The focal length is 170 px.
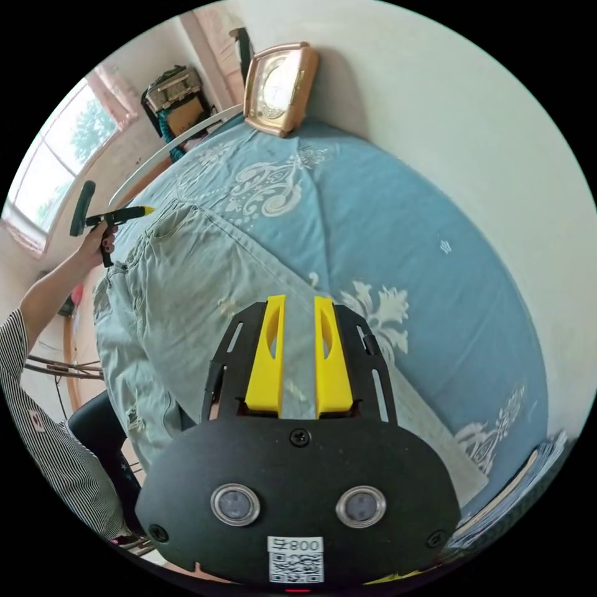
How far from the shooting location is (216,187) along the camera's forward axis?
61.4 centimetres

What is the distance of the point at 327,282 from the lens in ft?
1.315

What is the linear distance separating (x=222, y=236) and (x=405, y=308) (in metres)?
0.553

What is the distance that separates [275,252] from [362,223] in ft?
0.807

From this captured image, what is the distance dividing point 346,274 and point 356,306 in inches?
3.11

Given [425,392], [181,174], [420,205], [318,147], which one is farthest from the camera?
[181,174]

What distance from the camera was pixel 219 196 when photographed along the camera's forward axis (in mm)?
584

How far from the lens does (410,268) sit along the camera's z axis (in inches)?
14.50

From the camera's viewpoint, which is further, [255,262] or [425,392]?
[255,262]

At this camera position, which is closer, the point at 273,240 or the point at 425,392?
the point at 425,392

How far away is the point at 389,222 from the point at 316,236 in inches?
7.99

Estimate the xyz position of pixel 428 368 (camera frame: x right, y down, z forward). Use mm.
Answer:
(278, 141, 307)

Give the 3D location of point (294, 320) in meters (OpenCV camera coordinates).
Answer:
(-0.015, 0.038, 0.392)

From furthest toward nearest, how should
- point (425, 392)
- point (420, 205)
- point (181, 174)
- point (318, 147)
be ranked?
point (181, 174), point (318, 147), point (420, 205), point (425, 392)

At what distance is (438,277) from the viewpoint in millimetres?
347

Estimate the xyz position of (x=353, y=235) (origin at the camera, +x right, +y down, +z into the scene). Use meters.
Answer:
(0.134, -0.175, 0.418)

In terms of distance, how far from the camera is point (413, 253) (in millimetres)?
374

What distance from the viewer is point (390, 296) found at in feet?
1.190

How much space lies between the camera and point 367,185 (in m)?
0.452

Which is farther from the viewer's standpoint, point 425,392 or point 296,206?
point 296,206

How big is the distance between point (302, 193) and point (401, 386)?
589 mm

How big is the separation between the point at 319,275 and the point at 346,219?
7.03 inches

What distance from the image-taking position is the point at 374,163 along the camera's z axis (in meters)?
0.476
